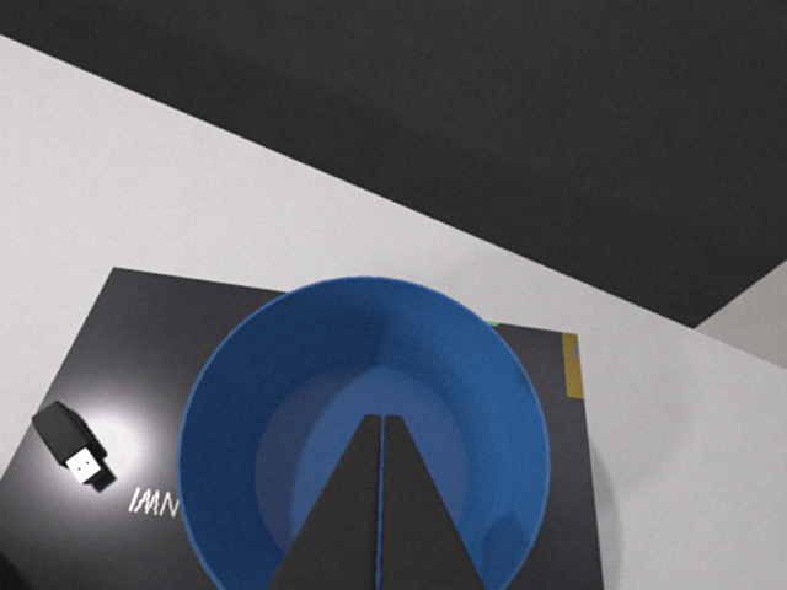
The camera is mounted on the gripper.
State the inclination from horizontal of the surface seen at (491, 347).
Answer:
85 degrees
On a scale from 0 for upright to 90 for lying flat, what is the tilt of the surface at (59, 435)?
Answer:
90 degrees
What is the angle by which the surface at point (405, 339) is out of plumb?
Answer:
23 degrees
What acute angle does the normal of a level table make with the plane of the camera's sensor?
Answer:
58 degrees
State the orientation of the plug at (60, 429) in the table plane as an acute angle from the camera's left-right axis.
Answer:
44 degrees
